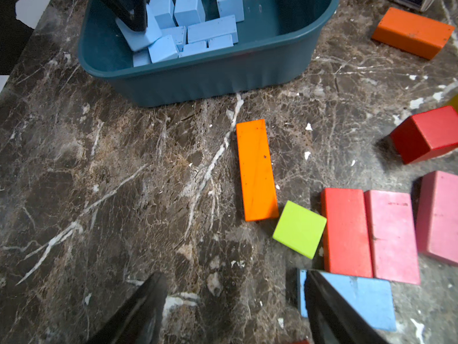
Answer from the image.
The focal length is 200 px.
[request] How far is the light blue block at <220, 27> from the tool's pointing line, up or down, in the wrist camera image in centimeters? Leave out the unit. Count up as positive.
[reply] 12.4
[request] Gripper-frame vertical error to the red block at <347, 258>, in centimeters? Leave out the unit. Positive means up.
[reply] -3.2
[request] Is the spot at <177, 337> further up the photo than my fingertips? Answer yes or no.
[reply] no
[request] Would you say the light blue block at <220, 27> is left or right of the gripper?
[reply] left
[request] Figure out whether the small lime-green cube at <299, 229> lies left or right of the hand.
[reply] right
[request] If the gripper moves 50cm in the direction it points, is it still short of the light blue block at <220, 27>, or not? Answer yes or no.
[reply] no
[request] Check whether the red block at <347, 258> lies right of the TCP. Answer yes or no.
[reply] yes
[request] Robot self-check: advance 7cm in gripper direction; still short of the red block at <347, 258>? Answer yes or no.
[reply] no
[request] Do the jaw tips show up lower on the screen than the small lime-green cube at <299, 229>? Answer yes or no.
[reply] yes
